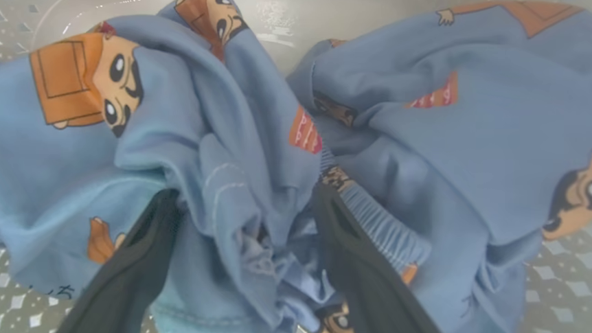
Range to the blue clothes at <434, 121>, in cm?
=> Roughly 10.8 centimetres from the viewpoint.
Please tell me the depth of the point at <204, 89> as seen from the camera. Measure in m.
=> 0.100 metres.
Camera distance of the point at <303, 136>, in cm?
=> Looks like 10.6 centimetres.
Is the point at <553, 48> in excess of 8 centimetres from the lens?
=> Yes.
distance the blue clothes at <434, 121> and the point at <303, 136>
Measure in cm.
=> Close to 4.0 centimetres.
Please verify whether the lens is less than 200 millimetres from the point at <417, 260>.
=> Yes.
